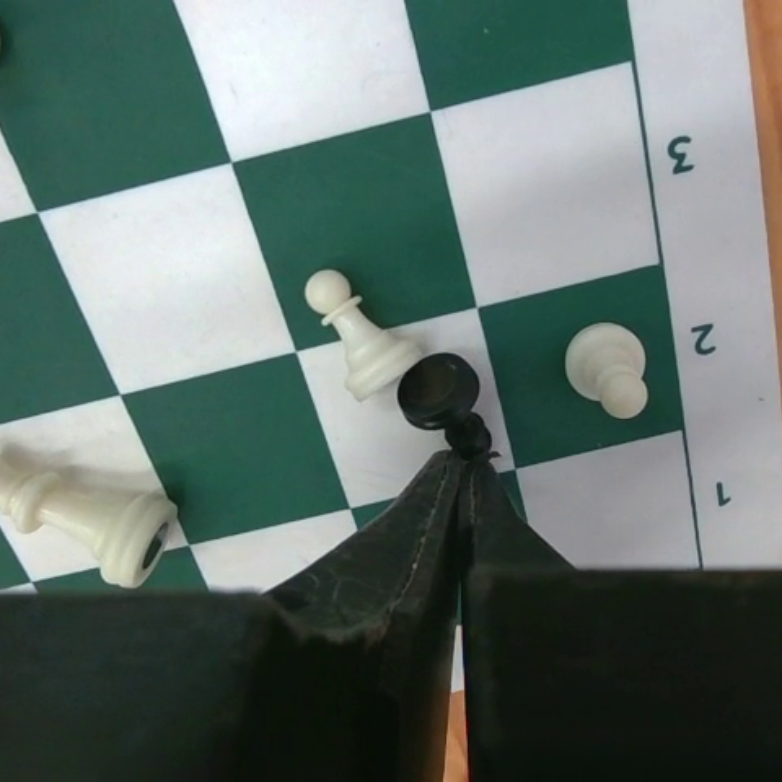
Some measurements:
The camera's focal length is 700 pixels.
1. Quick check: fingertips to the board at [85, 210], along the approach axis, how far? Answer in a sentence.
Depth-wise, along the approach, the board at [85, 210] lies in front of the fingers by 0.9 in.
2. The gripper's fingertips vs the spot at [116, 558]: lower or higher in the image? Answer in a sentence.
In the image, the gripper's fingertips appear higher than the spot at [116, 558].
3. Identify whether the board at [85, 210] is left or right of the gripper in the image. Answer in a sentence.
To line up with the board at [85, 210], the gripper must shift left.
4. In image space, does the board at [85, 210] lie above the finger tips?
Yes.
